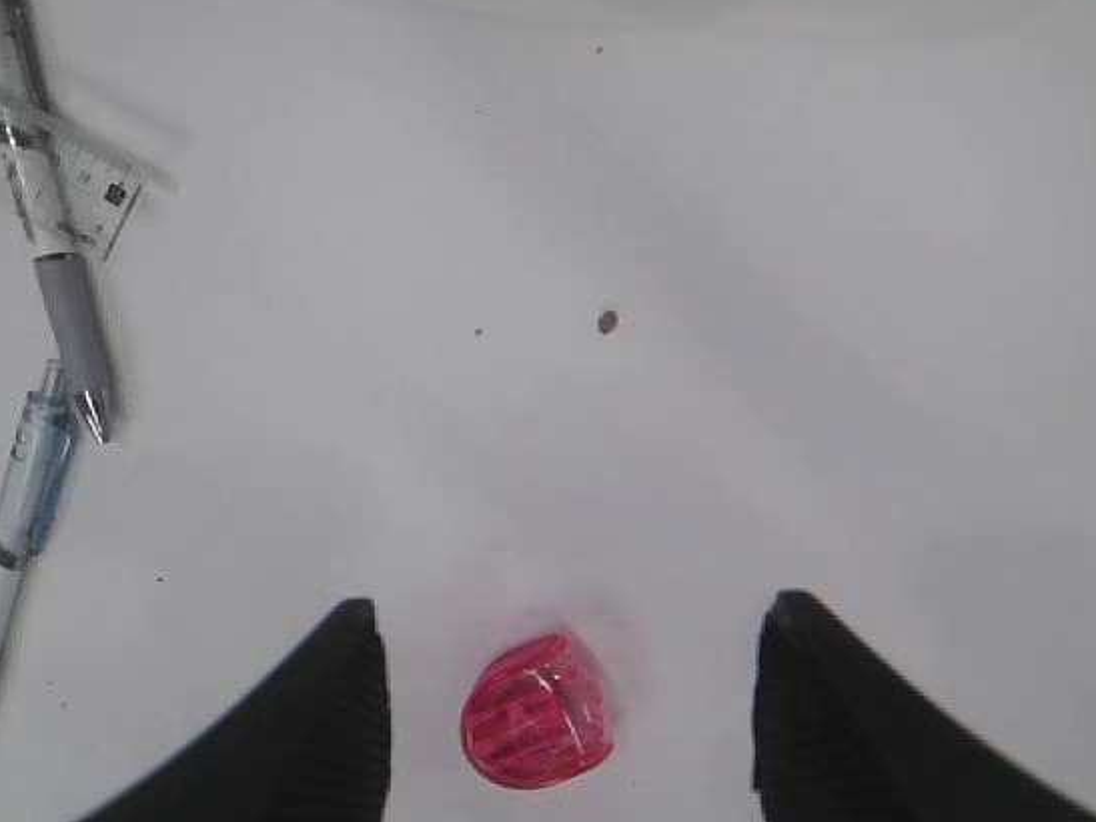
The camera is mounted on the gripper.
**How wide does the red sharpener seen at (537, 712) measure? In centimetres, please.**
About 4.5 centimeters.

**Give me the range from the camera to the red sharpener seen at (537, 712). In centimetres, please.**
About 27.8 centimeters.

